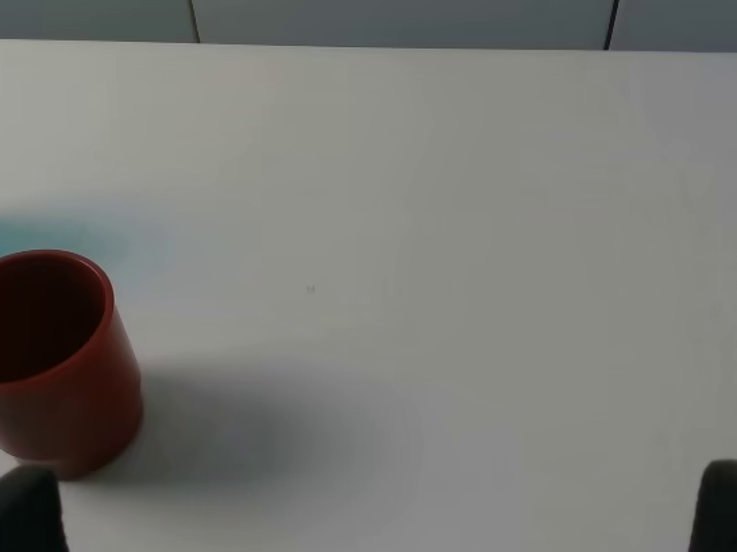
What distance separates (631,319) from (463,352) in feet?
0.27

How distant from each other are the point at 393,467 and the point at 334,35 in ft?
1.39

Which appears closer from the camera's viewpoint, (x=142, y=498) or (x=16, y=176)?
(x=142, y=498)

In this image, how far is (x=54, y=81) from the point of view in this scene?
52.9 cm

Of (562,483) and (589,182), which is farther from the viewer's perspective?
(589,182)

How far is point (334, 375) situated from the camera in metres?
0.36

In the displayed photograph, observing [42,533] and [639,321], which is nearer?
[42,533]

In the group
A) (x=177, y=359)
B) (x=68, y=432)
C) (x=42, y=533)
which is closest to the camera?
(x=42, y=533)

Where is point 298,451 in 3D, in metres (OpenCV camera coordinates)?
(-0.029, 0.072, 0.338)

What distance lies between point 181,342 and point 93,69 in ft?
0.81

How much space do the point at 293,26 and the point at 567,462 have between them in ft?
1.45

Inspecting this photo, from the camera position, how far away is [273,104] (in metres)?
0.51

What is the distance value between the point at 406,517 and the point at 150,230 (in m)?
0.21

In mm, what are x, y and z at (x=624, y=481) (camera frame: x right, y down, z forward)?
(101, 81, 328)

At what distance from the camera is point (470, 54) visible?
54.4cm

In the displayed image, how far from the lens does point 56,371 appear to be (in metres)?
0.28

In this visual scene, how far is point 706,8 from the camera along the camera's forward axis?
23.80 inches

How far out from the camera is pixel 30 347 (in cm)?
33.2

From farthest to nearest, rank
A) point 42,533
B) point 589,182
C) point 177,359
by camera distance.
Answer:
point 589,182, point 177,359, point 42,533

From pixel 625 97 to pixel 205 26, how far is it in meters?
0.34

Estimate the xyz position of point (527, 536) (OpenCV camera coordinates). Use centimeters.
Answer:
(6.0, 9.8, 31.2)

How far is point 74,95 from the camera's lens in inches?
20.45

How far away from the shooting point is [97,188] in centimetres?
45.8
